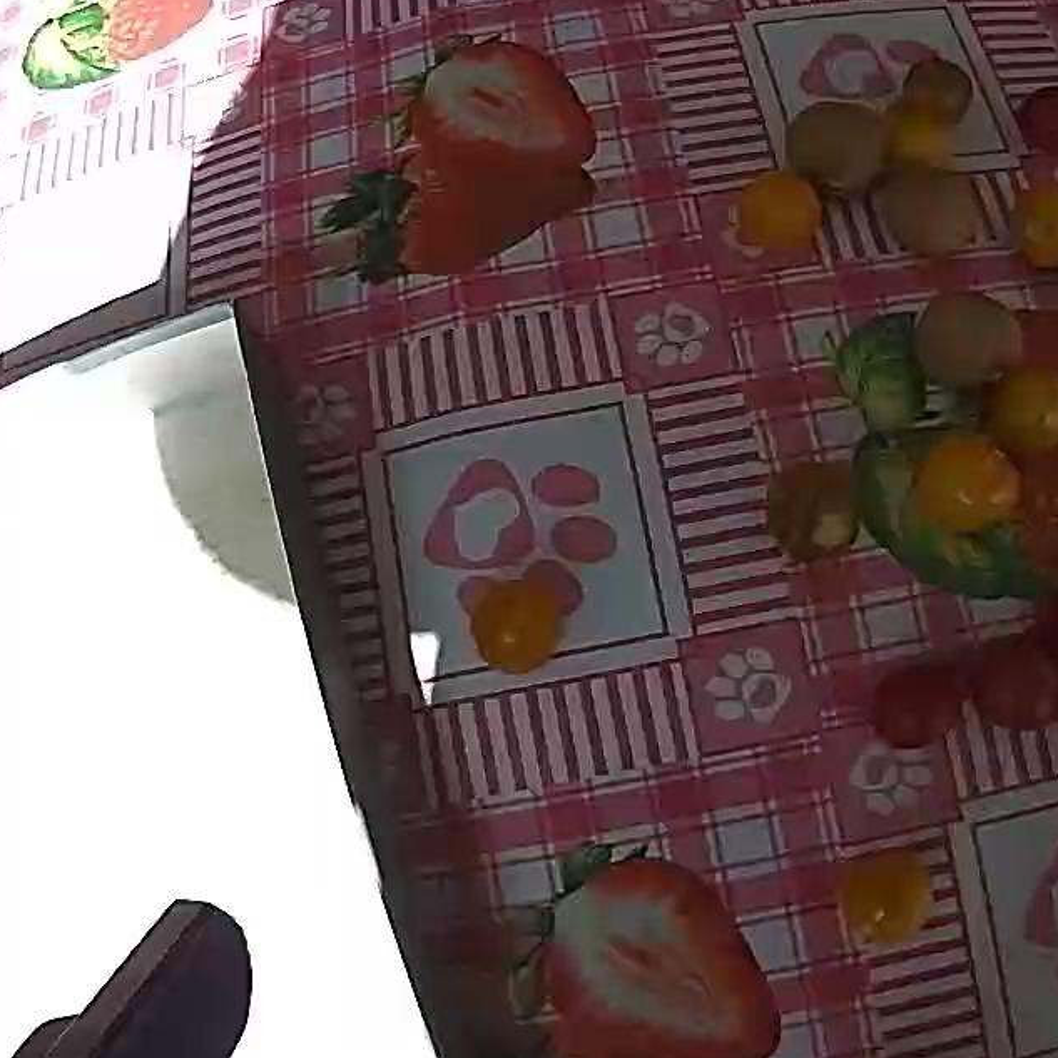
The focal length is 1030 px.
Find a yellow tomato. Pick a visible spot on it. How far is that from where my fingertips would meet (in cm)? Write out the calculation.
Where the fingertips would meet: pixel (669, 881), depth ≈ 13.1 cm
Yellow tomato: pixel (963, 487), depth ≈ 23.6 cm
Forward = object depth - fingertip depth = 23.6 - 13.1 = 10.5 cm
Right of the fingertips ≈ 6.9 cm
Down from the fingertips ≈ -6.4 cm
Straight-line distance = √(forward² + right² + down²) = √(10.5² + 6.9² + (-6.4)²) = 14.1 cm
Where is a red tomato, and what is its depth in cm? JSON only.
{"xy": [1010, 682], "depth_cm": 23.0}
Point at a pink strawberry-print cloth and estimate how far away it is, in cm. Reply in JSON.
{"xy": [582, 410], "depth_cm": 26.1}
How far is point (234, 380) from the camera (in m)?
0.257
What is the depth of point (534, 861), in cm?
24.1
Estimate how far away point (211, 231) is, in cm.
27.6
